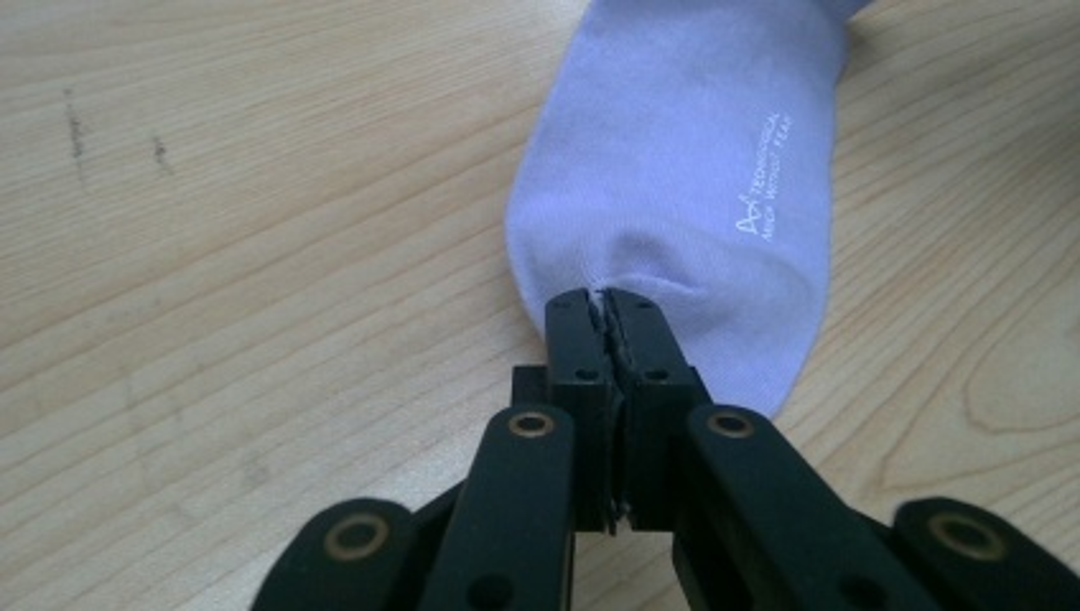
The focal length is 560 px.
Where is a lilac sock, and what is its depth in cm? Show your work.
Location: (694, 164)
Opposite edges: (520, 167), (828, 210)
Span in the image = √((828 - 520)² + (210 - 167)²) = 311 px
Actual span ≈ 7.9 cm
Distance from the camera = focal length × actual span / span in the image = 560 × 7.9 / 311 = 14.2 cm
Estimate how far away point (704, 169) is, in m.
0.137
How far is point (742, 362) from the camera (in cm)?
10.9
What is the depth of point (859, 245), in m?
0.145
